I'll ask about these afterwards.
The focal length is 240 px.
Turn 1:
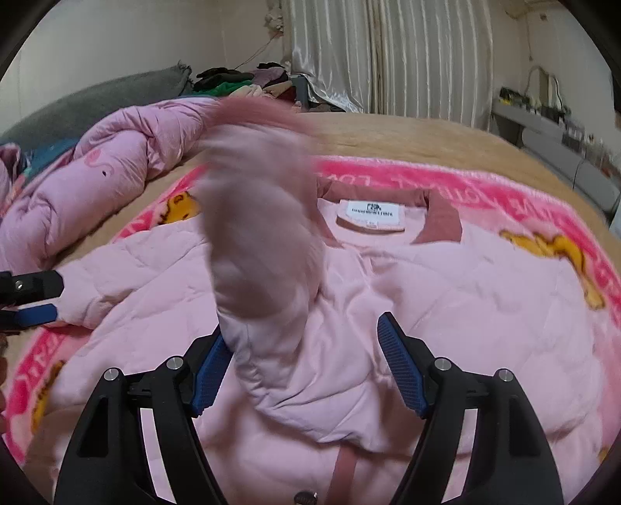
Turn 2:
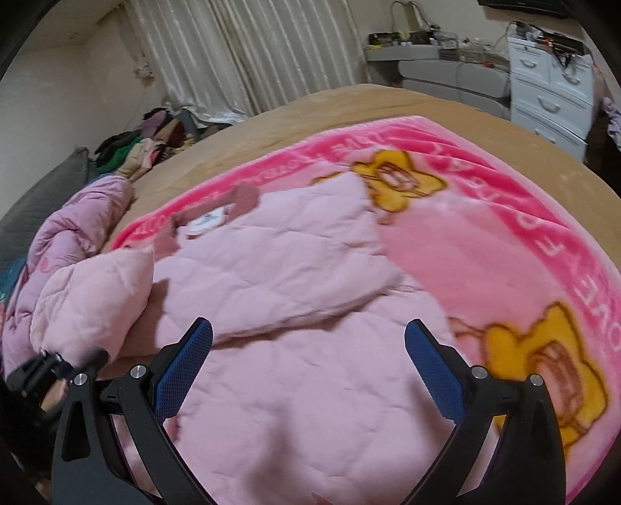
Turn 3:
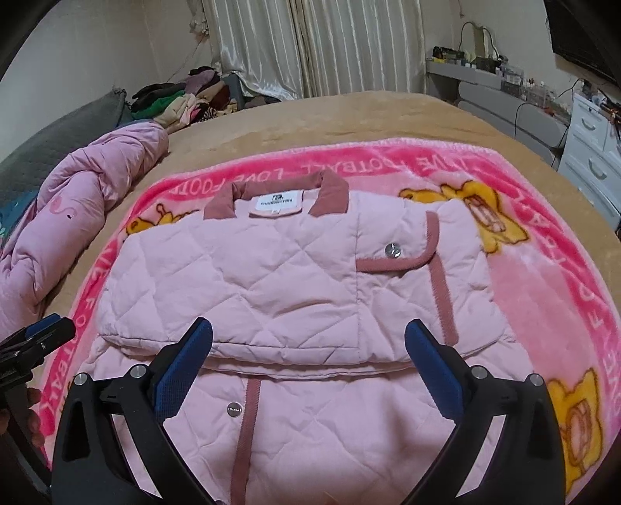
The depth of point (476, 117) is 74.5 centimetres.
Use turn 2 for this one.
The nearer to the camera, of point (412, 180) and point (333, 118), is point (412, 180).
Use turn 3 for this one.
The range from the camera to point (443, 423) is 13.0 centimetres.
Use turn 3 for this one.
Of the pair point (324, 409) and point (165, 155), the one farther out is point (165, 155).
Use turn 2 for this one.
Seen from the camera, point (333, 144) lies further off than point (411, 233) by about 24.1 centimetres.
